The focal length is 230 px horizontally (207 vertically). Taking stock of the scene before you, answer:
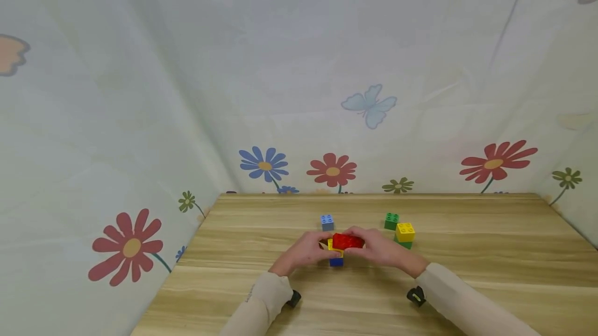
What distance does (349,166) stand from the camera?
68.0 centimetres

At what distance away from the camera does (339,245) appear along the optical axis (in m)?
0.494

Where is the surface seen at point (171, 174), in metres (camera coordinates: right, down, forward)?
(-0.354, 0.015, 0.610)

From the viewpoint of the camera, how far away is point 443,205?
671 mm

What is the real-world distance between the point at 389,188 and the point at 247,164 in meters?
0.456

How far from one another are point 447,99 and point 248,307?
615 mm

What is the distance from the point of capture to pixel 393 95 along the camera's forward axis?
521mm

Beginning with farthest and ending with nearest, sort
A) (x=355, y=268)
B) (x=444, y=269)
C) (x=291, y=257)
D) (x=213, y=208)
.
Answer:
(x=213, y=208), (x=355, y=268), (x=291, y=257), (x=444, y=269)

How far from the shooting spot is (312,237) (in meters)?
0.512

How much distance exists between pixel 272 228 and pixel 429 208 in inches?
18.12

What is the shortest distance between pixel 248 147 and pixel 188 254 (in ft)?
1.207

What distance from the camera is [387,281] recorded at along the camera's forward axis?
511mm

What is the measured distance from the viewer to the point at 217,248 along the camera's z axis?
63.3 centimetres

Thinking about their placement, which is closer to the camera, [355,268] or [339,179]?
[355,268]

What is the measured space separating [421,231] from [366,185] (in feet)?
0.680

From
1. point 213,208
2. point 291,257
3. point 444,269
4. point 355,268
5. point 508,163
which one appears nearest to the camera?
point 444,269

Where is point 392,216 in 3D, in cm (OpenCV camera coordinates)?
(23.5, 13.9, 61.0)

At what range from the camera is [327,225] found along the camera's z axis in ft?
2.079

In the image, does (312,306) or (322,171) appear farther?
(322,171)

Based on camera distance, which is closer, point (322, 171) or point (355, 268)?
point (355, 268)

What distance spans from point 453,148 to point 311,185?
413 mm

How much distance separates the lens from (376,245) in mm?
451

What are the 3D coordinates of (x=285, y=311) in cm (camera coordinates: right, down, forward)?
(-3.9, 32.6, 47.6)
